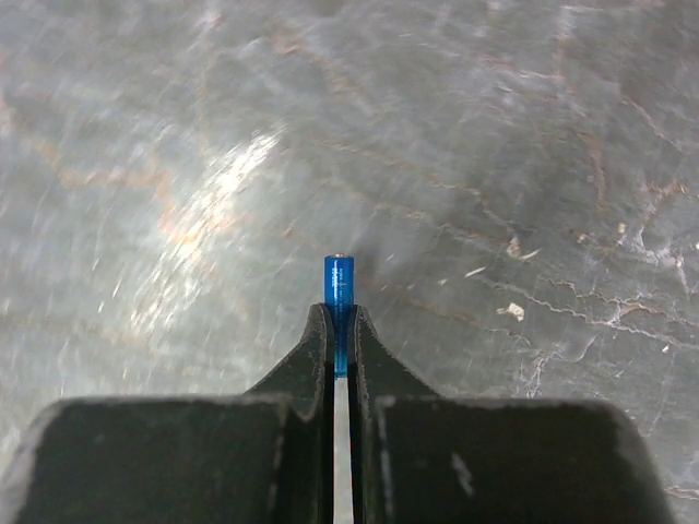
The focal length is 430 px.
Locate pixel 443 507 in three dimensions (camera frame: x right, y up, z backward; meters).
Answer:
(0.007, -0.017, -0.030)

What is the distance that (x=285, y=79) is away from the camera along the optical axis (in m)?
0.16

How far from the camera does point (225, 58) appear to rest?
0.517 feet

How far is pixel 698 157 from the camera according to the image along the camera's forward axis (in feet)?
0.52

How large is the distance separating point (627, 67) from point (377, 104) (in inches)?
3.65

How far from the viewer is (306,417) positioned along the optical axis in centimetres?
4.0

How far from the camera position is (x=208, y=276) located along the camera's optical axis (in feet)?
0.56

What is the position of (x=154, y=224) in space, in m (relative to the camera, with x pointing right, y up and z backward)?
(-0.076, 0.015, -0.167)

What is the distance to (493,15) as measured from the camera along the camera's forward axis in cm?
15.4

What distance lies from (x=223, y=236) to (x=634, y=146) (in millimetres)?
160

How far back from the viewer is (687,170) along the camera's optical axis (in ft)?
0.53

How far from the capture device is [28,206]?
167 mm

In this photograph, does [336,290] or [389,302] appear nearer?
[336,290]

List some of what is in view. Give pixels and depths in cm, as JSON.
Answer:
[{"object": "grey tabletop", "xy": [164, 163], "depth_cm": 16.4}, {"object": "blue battery", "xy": [340, 286], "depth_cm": 14.2}]

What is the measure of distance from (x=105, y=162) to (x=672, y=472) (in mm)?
263

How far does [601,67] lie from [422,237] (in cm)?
9.0

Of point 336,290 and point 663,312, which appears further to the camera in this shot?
point 663,312
